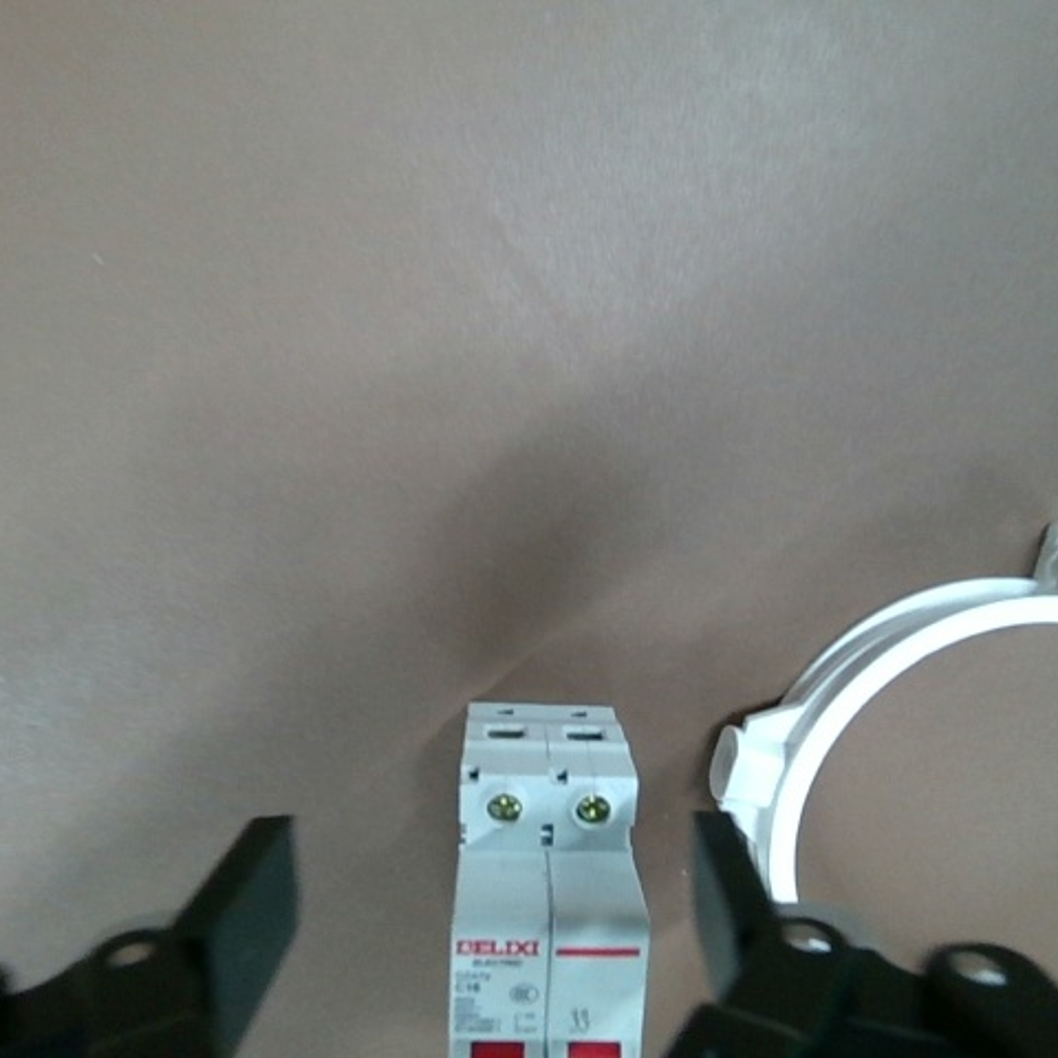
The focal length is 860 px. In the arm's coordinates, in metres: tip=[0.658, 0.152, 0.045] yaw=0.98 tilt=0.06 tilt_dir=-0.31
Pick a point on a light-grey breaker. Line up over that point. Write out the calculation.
Light-grey breaker: pixel (552, 891)
Where the gripper would land: (494, 827)
Offset right in the picture ~ 0.011 m
Offset up in the picture ~ -0.006 m
Picture right, in the arm's axes = (cos(yaw), sin(yaw)) = (cos(0.98), sin(0.98)) = (0.557, 0.830)
Picture up, in the arm's axes = (-sin(yaw), cos(yaw)) = (-0.830, 0.557)
Move = offset right * picture right + offset up * picture up = 0.011 * (0.557, 0.830) + (-0.006) * (-0.830, 0.557) = (0.011, 0.006) m
New position = tip + move = (0.658, 0.152) + (0.011, 0.006) = (0.669, 0.158) m
Distance to move = sqrt(0.011**2 + 0.006**2) = 0.013 m
Lined up to begin with (within 0.02 m)? 0.013 < 0.02, so yes
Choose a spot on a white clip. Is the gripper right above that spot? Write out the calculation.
White clip: pixel (898, 671)
Where the gripper would land: (494, 827)
Offset right in the picture ~ 0.095 m
Offset up in the picture ~ 0.019 m
Picture right, in the arm's axes = (cos(yaw), sin(yaw)) = (cos(0.98), sin(0.98)) = (0.557, 0.830)
Picture up, in the arm's axes = (-sin(yaw), cos(yaw)) = (-0.830, 0.557)
Move = offset right * picture right + offset up * picture up = 0.095 * (0.557, 0.830) + 0.019 * (-0.830, 0.557) = (0.037, 0.089) m
New position = tip + move = (0.658, 0.152) + (0.037, 0.089) = (0.695, 0.241) m
Distance to move = sqrt(0.037**2 + 0.089**2) = 0.096 m
Lined up (within 0.02 m)? 0.096 >= 0.02, so no
